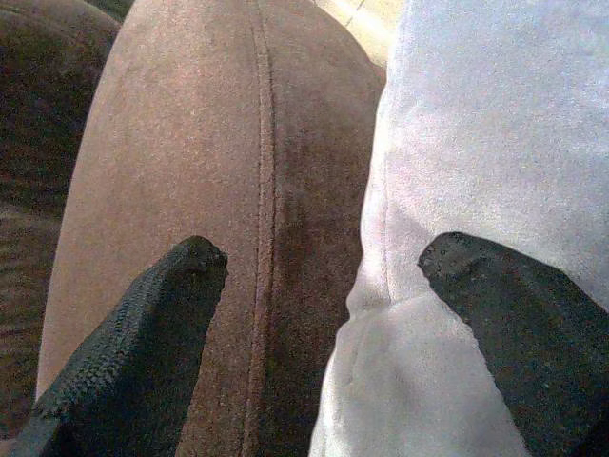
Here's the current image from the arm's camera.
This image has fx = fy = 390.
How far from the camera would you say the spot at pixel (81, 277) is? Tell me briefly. Estimated at 0.234 m.
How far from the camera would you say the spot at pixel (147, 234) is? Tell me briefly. Estimated at 0.198 m.
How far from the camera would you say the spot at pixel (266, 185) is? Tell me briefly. Estimated at 0.201 m.
